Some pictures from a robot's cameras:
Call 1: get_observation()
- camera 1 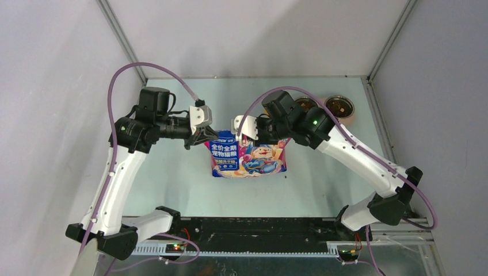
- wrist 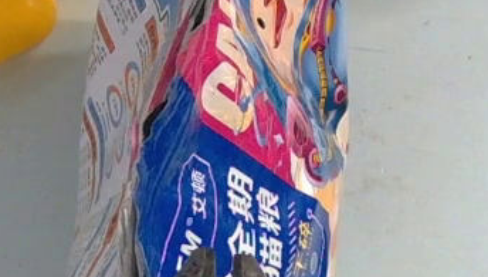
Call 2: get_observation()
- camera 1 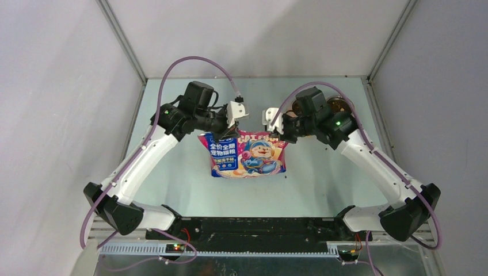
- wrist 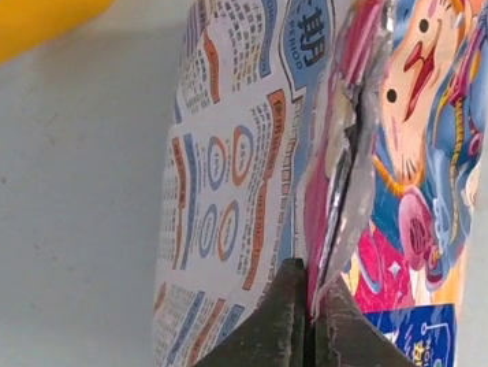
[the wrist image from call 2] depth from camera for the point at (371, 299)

7.3 inches

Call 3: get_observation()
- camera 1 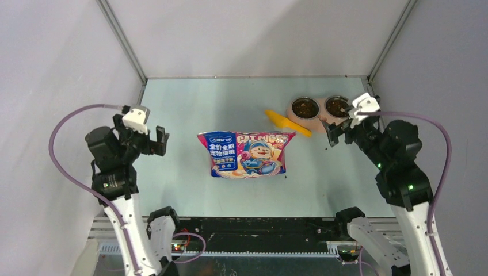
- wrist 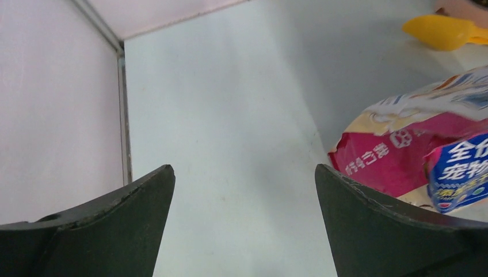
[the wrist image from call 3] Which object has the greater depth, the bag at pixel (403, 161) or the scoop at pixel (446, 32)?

the scoop

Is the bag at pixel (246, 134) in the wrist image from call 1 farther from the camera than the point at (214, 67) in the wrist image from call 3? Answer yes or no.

no

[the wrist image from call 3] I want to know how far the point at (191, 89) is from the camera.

21.7 inches

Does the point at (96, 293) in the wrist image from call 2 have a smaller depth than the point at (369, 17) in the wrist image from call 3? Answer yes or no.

yes

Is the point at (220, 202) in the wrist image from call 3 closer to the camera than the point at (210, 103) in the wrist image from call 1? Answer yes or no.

no

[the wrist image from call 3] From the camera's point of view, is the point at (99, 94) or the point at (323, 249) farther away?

the point at (99, 94)

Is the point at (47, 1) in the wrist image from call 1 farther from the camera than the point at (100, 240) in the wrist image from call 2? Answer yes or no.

yes

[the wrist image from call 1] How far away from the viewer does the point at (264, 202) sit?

10.2 inches

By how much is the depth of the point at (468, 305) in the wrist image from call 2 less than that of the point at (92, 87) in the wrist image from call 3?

5.3 inches

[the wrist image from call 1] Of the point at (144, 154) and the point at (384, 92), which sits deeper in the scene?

the point at (384, 92)

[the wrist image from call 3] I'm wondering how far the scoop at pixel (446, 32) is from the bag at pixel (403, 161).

14.1 inches

